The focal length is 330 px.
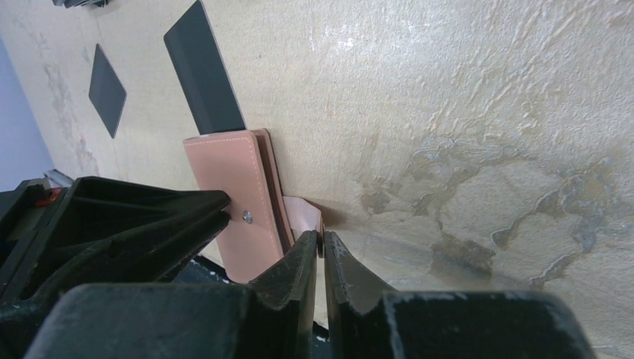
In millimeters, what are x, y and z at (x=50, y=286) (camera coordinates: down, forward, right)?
(35, 110, -94)

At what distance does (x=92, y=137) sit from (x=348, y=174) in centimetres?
37.4

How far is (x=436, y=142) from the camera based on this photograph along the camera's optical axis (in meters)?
0.125

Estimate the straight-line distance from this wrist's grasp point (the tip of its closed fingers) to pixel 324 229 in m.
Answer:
0.034

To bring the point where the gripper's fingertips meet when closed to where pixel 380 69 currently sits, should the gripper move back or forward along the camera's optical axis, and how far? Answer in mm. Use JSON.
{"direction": "back", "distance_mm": 19}

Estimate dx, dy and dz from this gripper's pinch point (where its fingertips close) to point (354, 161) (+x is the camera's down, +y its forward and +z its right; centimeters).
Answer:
(-3.7, 0.5, 1.6)

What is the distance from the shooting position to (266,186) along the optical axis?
0.606ft

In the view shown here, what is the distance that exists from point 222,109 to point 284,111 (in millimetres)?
54

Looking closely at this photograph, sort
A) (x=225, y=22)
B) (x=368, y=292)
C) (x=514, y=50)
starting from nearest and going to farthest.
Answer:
(x=368, y=292) < (x=514, y=50) < (x=225, y=22)

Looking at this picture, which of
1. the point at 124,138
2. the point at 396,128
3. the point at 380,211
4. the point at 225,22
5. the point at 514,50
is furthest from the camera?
the point at 124,138

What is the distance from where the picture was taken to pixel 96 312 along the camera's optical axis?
31mm

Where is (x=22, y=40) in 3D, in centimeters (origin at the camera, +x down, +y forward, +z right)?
(-19.2, 43.0, -40.3)

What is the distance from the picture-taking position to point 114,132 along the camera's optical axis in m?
0.335

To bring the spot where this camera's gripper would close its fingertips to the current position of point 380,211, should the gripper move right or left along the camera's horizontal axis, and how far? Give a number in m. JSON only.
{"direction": "right", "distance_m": 0.029}

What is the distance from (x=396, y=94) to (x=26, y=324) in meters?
0.149

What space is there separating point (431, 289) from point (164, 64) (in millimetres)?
224

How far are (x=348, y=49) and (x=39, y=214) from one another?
0.517 ft

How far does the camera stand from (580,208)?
103 millimetres

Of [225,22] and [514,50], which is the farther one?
[225,22]

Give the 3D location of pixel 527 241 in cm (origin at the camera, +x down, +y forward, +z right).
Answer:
(2.1, 11.7, 7.4)

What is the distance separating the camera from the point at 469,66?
10.9cm

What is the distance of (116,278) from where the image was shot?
0.140 meters

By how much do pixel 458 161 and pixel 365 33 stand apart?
6.2 centimetres

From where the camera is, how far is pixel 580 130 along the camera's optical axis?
96mm

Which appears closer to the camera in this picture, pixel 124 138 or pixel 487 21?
pixel 487 21

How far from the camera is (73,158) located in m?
0.476
